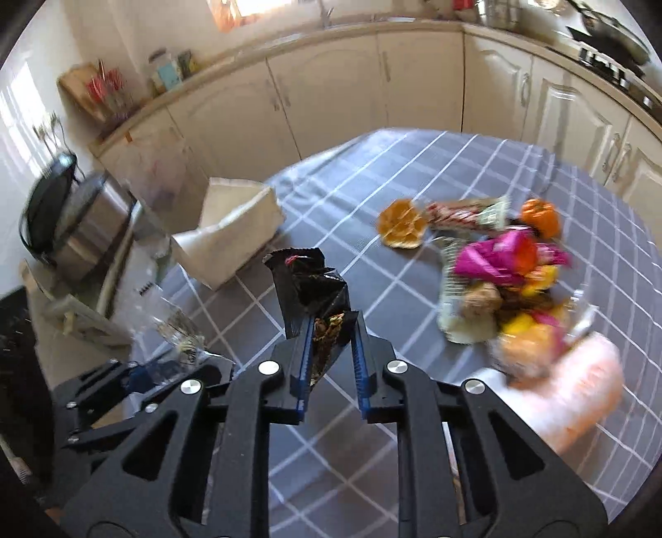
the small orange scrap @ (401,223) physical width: 37 millimetres
